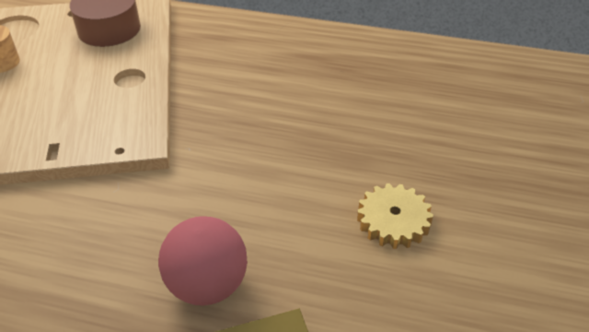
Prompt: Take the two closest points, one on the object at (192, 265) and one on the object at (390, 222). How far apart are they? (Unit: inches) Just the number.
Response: 2.7

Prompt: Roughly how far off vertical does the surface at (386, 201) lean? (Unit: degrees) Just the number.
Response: 90

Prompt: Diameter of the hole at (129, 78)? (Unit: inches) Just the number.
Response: 0.8

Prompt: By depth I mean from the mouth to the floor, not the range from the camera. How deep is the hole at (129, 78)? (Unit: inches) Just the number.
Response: 0.2

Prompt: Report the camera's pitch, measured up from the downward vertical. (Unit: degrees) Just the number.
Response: 45

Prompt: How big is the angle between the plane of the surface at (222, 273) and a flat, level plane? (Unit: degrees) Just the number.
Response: 62

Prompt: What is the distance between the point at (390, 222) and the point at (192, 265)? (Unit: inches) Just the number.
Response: 4.5

